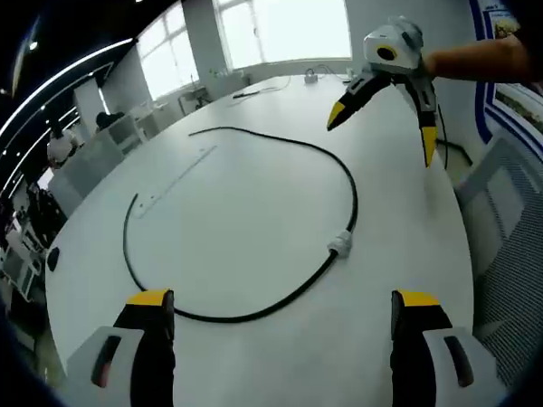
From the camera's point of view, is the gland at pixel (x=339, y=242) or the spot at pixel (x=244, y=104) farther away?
The spot at pixel (x=244, y=104) is farther.

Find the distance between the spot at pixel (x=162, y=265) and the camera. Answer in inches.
Depth: 9.8 in.

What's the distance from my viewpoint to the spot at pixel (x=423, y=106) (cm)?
Close to 16.5 cm.

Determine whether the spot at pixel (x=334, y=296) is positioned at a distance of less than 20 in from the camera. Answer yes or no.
Yes

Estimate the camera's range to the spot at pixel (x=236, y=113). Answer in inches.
30.3 in, roughly.

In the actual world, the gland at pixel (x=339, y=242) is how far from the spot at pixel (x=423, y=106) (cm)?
Roughly 21.3 cm in a straight line.

